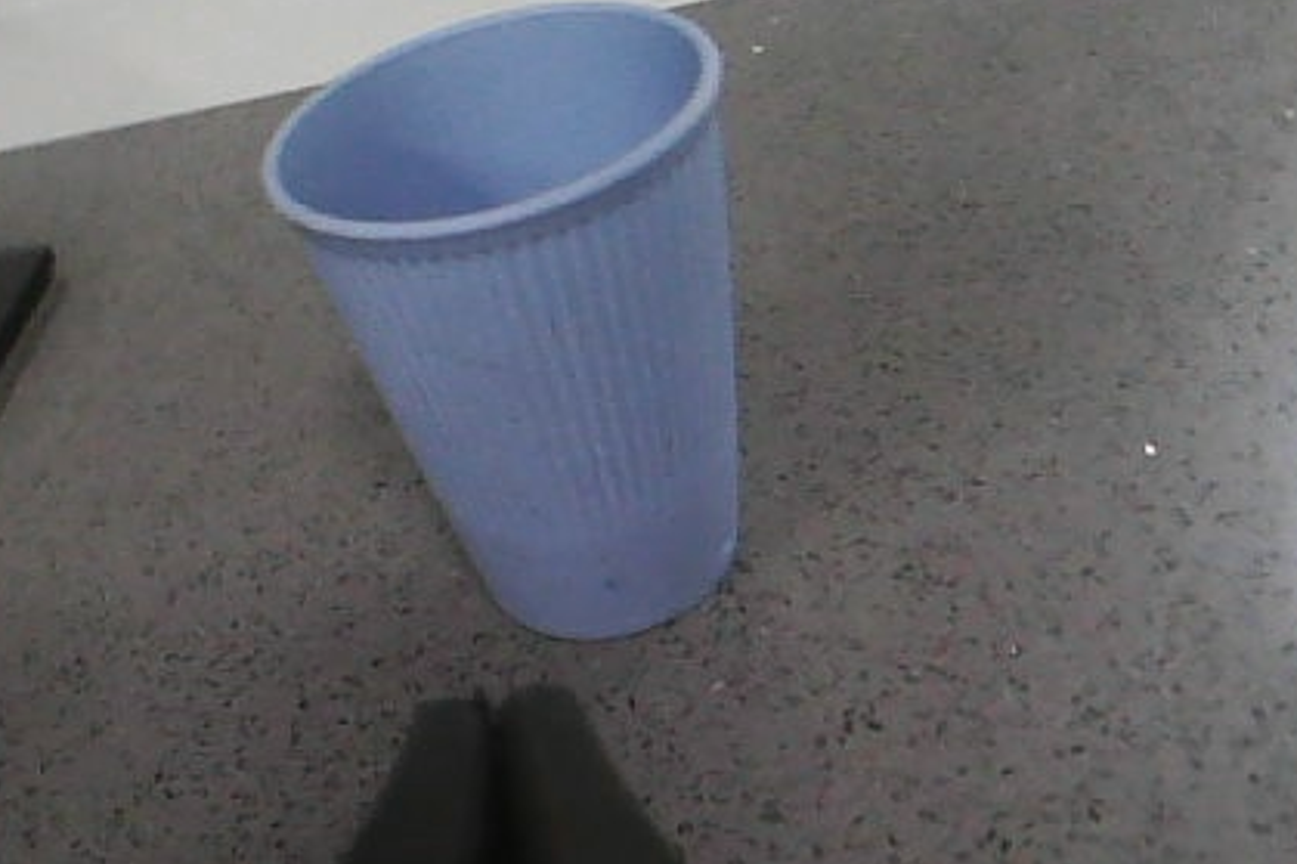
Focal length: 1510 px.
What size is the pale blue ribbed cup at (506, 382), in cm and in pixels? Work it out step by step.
Real size ≈ 12.0 cm
Opposite edges: (486, 18), (519, 618)
Size in pixels = √((519 - 486)² + (618 - 18)²) = 601 px
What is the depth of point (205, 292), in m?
0.469
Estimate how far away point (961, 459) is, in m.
0.324
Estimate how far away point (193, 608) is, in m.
0.347
